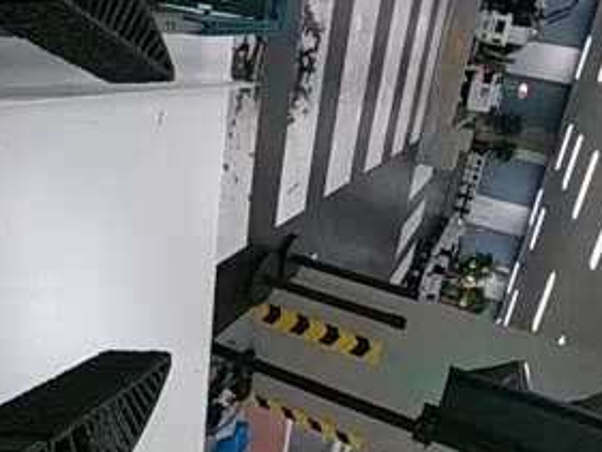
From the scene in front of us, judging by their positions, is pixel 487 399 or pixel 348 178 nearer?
pixel 487 399

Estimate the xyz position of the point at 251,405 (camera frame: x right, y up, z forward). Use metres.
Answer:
(-0.323, -1.207, 3.180)

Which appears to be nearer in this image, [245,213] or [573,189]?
[245,213]

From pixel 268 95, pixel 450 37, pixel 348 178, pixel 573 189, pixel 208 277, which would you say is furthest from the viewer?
pixel 573 189

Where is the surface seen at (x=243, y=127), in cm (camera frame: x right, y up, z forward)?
(-26.3, 45.8, 218.0)

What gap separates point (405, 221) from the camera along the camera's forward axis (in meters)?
7.197

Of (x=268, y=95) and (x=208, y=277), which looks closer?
(x=208, y=277)

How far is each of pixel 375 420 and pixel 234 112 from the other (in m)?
1.924

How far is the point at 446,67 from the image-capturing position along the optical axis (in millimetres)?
6424

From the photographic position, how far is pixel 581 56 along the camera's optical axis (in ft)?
41.677

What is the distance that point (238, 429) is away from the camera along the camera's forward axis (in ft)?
9.884

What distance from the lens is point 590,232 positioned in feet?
21.219

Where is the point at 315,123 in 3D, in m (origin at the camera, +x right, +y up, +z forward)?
(0.098, 0.647, 2.912)

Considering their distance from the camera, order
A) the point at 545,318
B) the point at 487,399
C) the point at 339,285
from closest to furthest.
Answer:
1. the point at 487,399
2. the point at 339,285
3. the point at 545,318

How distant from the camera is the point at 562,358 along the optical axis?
2.708 meters

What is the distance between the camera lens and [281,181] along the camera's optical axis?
2705 millimetres

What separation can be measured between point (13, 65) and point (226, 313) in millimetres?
2236

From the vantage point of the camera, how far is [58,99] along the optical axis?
1.308 feet

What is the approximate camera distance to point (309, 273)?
3.445 meters

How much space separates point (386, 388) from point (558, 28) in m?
14.159

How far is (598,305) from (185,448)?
224.08 inches

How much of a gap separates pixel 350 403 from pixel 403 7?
3413mm

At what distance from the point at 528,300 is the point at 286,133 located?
8.906 meters
